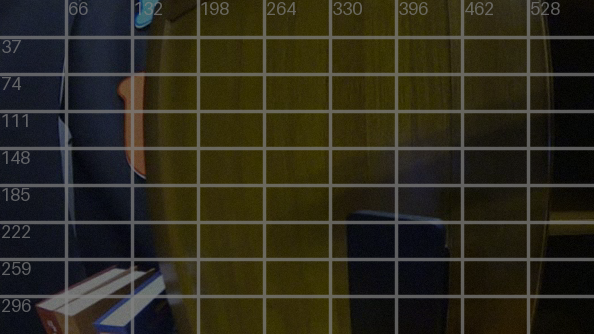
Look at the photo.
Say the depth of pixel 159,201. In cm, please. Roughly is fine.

25 centimeters.

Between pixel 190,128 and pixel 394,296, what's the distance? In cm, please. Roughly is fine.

18 centimeters.

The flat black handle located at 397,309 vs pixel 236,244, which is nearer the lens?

The flat black handle located at 397,309.

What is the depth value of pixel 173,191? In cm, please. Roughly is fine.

24 centimeters.

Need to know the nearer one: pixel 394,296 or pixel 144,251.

Pixel 394,296.

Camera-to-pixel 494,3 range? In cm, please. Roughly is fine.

12 centimeters.

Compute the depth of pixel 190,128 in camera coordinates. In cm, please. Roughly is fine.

22 centimeters.

